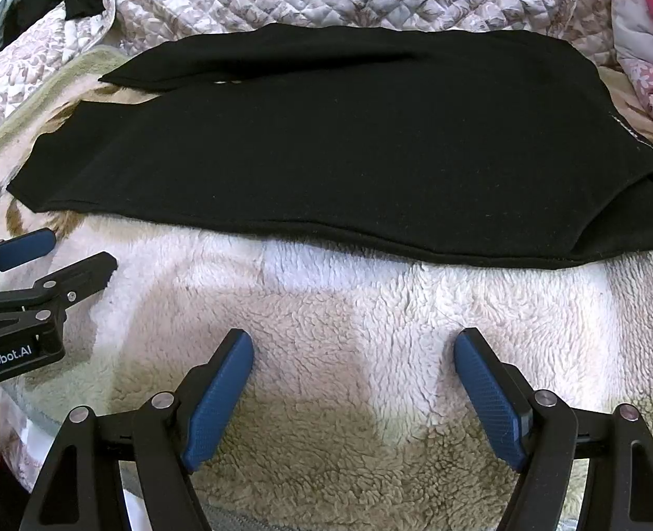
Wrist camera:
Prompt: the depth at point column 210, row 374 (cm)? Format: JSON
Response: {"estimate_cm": 8.4}

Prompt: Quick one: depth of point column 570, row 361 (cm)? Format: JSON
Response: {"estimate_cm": 9.4}

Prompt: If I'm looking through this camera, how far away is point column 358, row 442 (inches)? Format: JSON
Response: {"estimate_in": 3.7}

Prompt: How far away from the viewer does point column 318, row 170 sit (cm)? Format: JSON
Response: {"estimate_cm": 15.3}

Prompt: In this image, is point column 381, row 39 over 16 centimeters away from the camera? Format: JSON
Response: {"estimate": true}

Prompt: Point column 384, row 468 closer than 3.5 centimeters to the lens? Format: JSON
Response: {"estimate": false}

